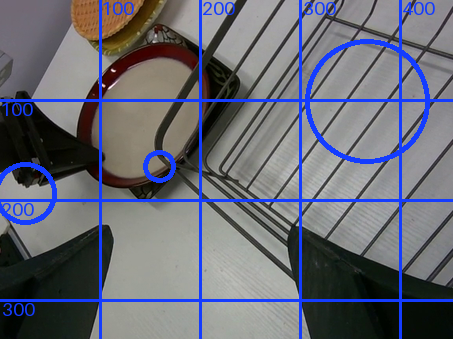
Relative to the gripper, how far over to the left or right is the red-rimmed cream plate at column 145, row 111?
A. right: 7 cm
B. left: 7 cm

B.

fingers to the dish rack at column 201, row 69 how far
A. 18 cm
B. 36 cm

A.

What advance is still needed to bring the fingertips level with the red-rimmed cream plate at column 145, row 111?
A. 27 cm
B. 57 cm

A.

